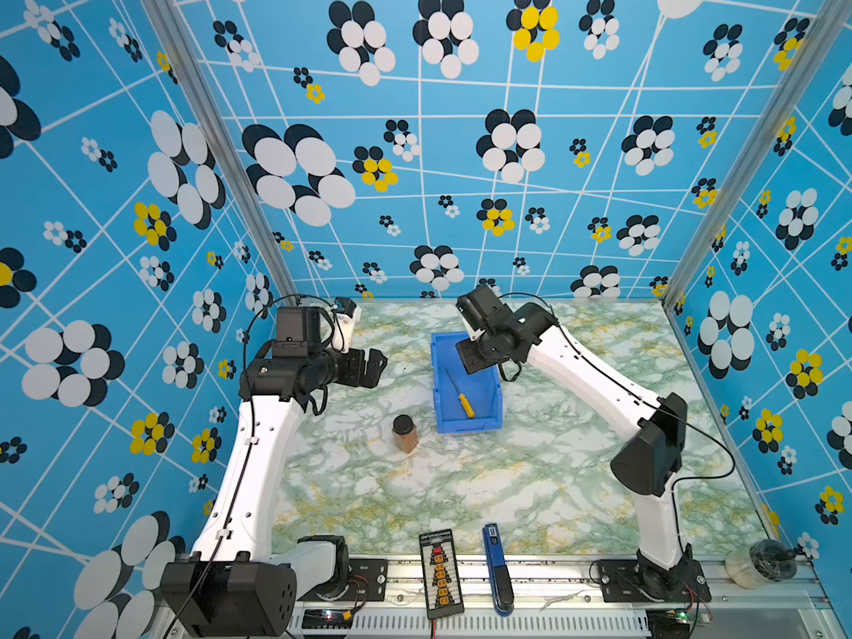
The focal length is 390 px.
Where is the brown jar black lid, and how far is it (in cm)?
(405, 431), 85.0 cm
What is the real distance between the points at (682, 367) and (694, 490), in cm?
34.4
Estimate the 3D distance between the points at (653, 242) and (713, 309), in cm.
24.4
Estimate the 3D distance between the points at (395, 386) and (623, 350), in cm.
64.2
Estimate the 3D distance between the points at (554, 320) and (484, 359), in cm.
18.5
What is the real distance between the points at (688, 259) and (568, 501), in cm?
75.7
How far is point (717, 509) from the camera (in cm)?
83.2
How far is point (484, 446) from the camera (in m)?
0.927
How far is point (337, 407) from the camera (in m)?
0.999
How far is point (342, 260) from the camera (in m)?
1.151
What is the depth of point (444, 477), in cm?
88.3
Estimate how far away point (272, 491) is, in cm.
44.5
